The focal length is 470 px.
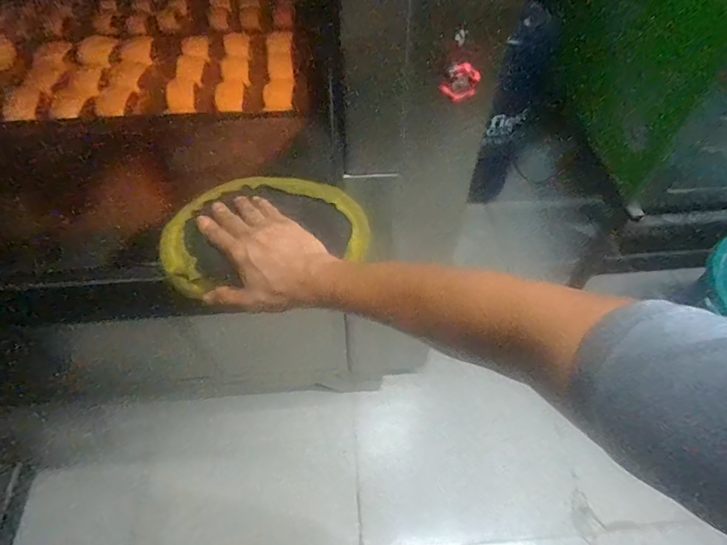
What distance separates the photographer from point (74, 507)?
1207 mm

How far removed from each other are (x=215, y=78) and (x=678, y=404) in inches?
41.80

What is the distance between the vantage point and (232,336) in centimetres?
138.3

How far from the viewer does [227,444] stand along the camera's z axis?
4.377 ft

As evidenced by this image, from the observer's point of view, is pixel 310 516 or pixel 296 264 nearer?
pixel 296 264

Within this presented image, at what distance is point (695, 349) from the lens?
0.690ft

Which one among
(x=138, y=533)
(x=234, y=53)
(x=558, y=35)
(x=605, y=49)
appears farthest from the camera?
(x=138, y=533)

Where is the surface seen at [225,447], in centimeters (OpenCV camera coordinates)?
(-39.2, 49.5, 133.0)

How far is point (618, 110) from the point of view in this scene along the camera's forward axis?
1.577ft

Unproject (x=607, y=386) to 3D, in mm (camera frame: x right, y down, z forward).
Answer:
(120, 56, 231)

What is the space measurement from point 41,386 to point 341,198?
113.4 cm

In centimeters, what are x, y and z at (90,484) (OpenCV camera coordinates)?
(-72.5, 56.5, 124.7)

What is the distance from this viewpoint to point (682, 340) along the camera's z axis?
218mm

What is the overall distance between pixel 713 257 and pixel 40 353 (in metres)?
1.451

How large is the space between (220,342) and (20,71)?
81.5 cm

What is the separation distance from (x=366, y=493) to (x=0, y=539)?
86.8cm

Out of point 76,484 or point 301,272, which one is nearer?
point 301,272

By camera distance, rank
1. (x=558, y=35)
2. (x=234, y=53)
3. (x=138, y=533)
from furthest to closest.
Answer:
(x=138, y=533) > (x=234, y=53) > (x=558, y=35)

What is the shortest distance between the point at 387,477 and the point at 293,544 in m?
0.291

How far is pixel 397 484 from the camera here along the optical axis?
1.265 meters

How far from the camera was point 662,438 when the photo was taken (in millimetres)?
206

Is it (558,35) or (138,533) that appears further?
(138,533)

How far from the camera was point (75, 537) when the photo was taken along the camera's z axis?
1179 mm
